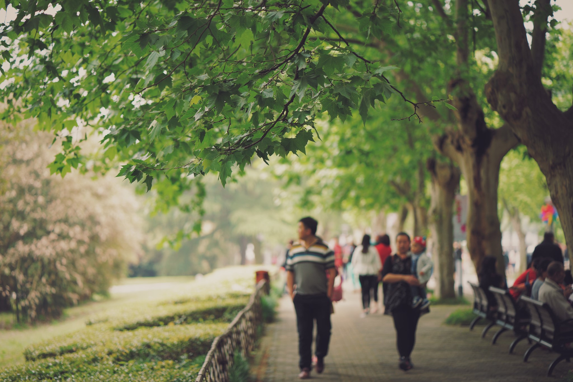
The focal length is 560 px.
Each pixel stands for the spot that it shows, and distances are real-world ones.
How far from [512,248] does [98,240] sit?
44.4 metres

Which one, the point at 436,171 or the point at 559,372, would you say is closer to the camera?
the point at 559,372

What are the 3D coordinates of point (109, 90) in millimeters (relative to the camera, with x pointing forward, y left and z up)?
(7562, 2378, 1350)

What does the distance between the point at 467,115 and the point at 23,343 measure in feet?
39.0

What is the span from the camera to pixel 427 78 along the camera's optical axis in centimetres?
1461

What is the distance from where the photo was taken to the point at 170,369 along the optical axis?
604 cm

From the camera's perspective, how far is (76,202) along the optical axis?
22453 mm

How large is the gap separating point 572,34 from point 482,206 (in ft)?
25.0

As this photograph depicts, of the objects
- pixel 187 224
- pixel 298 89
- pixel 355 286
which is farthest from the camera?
pixel 355 286

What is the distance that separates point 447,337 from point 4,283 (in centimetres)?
1553

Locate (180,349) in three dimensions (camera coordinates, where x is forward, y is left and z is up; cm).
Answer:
(755, 142, -213)

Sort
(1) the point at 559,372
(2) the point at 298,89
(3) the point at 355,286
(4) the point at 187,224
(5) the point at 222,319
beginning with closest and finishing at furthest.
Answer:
1. (2) the point at 298,89
2. (1) the point at 559,372
3. (5) the point at 222,319
4. (4) the point at 187,224
5. (3) the point at 355,286

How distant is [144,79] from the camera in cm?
525

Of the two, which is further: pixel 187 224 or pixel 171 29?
pixel 187 224

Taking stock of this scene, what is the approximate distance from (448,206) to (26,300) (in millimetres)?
14464

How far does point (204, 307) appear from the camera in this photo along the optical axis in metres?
11.8

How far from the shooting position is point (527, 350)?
27.7ft

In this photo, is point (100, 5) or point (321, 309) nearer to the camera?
point (100, 5)

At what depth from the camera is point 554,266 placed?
7.60 metres

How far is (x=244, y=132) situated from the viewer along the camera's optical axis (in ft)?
15.1

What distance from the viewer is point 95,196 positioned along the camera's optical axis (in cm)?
2456

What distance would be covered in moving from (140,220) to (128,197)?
6.79ft

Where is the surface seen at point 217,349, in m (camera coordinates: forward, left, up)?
(6.46, 0.79, -1.82)
